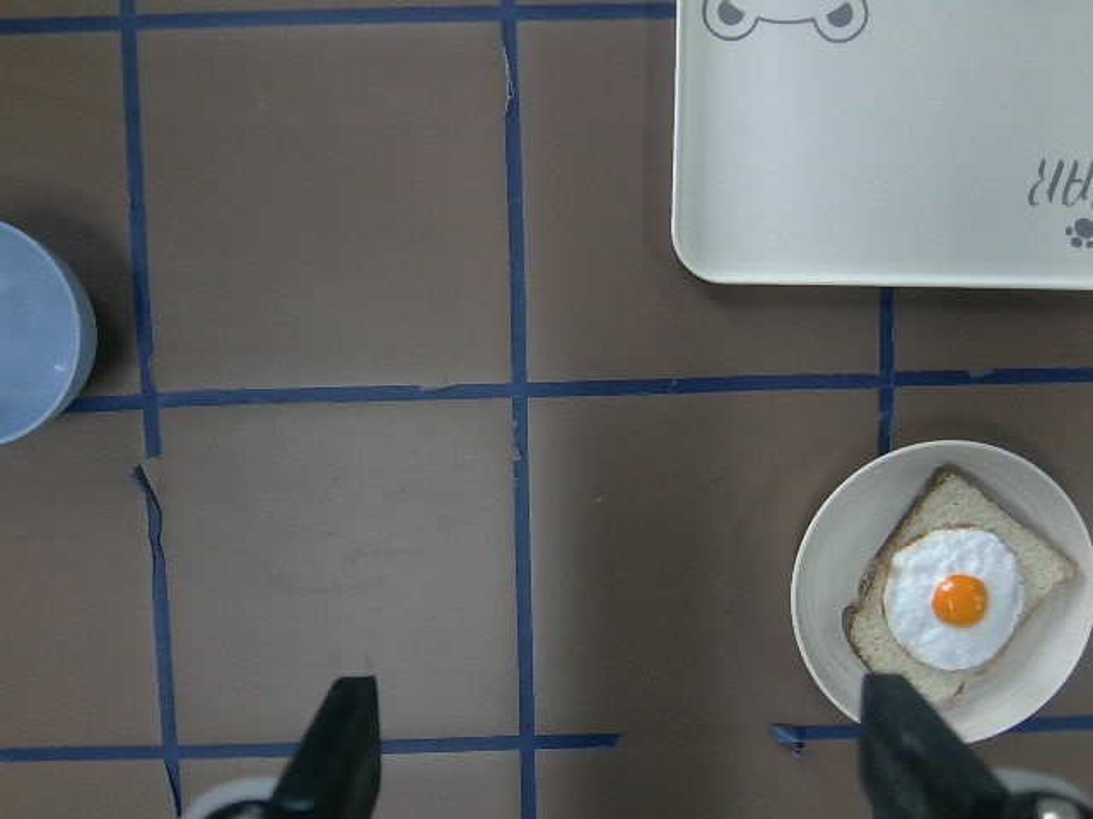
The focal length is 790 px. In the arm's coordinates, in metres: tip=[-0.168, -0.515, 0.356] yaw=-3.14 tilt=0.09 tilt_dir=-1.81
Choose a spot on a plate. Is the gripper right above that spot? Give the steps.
Plate: at (818, 589)
Spot straight below the gripper: (564, 484)
Gap right in the picture ≈ 0.165 m
Gap up in the picture ≈ -0.073 m
Picture right, in the arm's axes = (cos(yaw), sin(yaw)) = (cos(-3.14), sin(-3.14)) = (-1.000, -0.002)
Picture up, in the arm's axes = (-sin(yaw), cos(yaw)) = (0.002, -1.000)
Move = gap right * picture right + gap up * picture up = 0.165 * (-1.000, -0.002) + (-0.073) * (0.002, -1.000) = (-0.165, 0.073) m
Target = tip + move = (-0.168, -0.515) + (-0.165, 0.073) = (-0.333, -0.442) m
Distance to move = sqrt((-0.165)^2 + 0.073^2) = 0.180 m
Lined up (within 0.02 m)? 0.180 >= 0.02, so no
